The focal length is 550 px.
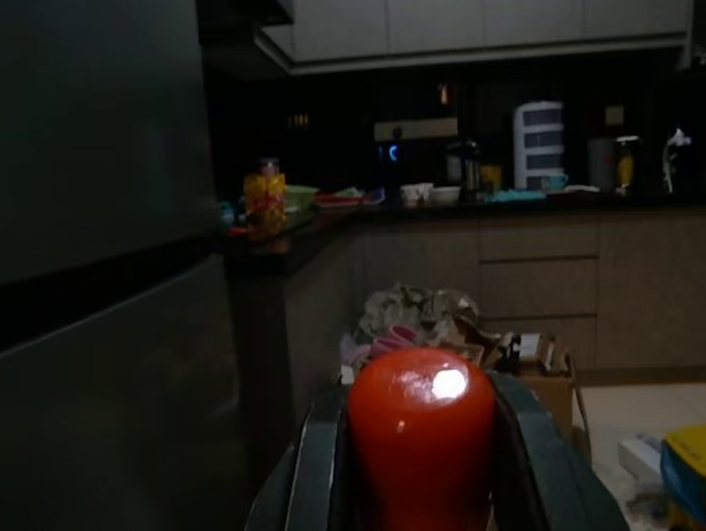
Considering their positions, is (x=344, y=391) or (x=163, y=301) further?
(x=163, y=301)

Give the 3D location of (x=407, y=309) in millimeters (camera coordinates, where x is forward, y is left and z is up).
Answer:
(1953, -197, -160)

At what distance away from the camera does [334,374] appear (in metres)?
1.573

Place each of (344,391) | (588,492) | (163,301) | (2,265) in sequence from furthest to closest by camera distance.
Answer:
(163,301), (2,265), (344,391), (588,492)

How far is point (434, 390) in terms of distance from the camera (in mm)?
85

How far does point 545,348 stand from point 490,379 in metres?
1.756

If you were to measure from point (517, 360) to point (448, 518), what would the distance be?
1685mm

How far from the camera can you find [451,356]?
0.094 meters

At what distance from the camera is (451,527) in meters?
0.088

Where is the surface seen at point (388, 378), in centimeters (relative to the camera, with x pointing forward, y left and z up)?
(8.8, -0.6, -1.8)

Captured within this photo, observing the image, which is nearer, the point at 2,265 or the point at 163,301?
the point at 2,265

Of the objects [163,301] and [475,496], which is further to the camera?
[163,301]

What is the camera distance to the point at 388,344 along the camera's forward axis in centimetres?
142.4

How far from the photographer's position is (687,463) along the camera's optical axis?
120.6cm

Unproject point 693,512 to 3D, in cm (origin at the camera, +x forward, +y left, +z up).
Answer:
(120.1, -77.8, -56.5)

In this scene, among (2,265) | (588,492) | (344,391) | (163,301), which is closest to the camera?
(588,492)

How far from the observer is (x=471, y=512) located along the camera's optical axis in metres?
0.089

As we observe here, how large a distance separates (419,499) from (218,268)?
0.783m

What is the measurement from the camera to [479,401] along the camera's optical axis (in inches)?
3.37

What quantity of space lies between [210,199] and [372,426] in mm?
774

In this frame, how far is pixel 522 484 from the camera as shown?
0.241ft
